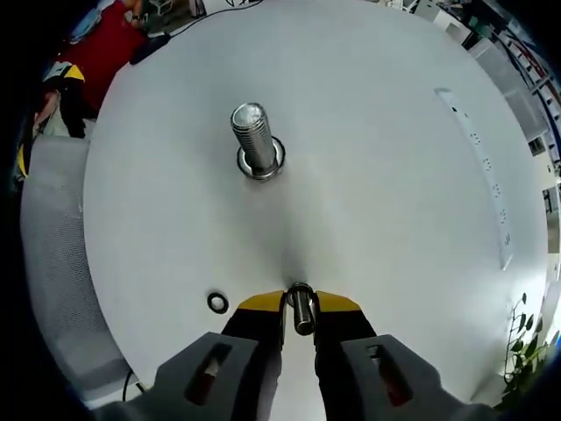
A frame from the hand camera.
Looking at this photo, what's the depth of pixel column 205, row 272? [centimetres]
~13.6 centimetres

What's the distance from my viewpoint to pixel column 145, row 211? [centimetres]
~14.4 centimetres

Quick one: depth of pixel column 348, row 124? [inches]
~6.0 inches

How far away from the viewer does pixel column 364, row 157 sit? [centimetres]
~14.8 centimetres

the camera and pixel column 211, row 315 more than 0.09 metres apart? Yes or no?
yes

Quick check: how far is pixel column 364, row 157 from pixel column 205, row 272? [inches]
~6.5 inches

